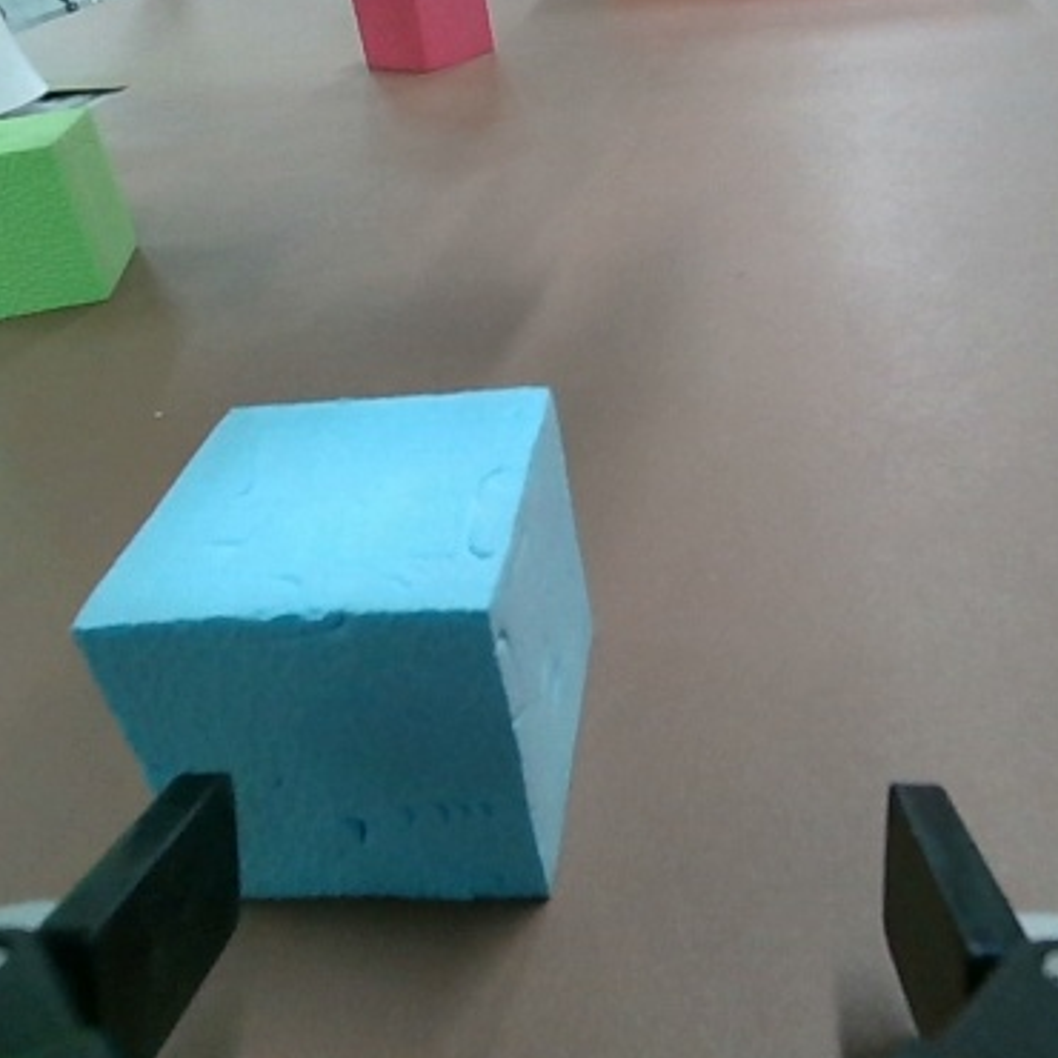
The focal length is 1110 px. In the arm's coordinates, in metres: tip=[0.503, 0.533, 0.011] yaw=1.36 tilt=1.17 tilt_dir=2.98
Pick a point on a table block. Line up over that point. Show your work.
Table block: pixel (358, 644)
Where the gripper would land: (592, 898)
Gap right in the picture ~ -0.024 m
Gap up in the picture ~ 0.002 m
Picture right, in the arm's axes = (cos(yaw), sin(yaw)) = (cos(1.36), sin(1.36)) = (0.209, 0.978)
Picture up, in the arm's axes = (-sin(yaw), cos(yaw)) = (-0.978, 0.209)
Move = gap right * picture right + gap up * picture up = -0.024 * (0.209, 0.978) + 0.002 * (-0.978, 0.209) = (-0.007, -0.023) m
Target = tip + move = (0.503, 0.533) + (-0.007, -0.023) = (0.496, 0.510) m
Length of the move = sqrt((-0.007)**2 + (-0.023)**2) = 0.024 m
Lined up already (within 0.02 m)? 0.024 >= 0.02, so no
